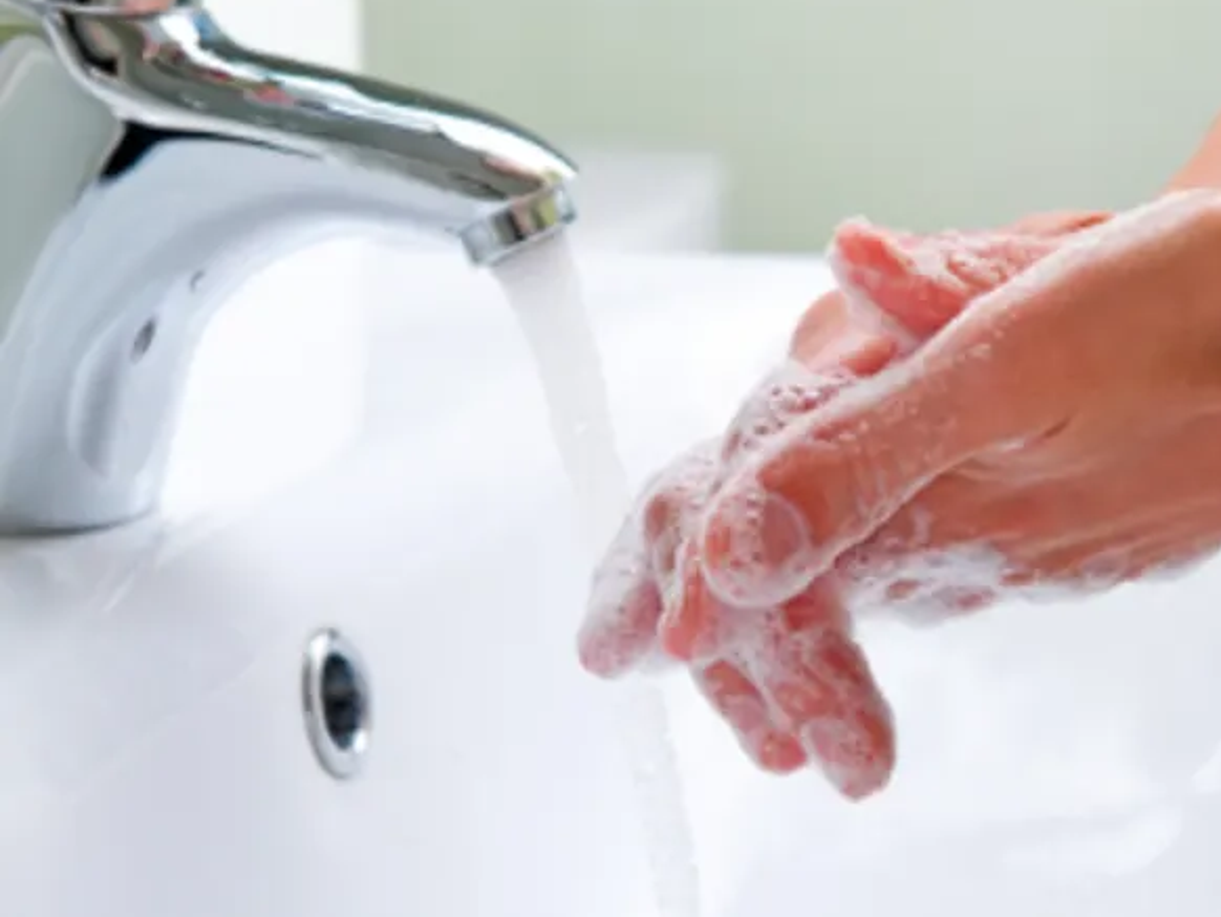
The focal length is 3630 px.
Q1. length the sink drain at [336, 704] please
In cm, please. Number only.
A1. 2.9

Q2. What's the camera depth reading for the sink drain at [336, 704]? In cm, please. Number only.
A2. 71.4

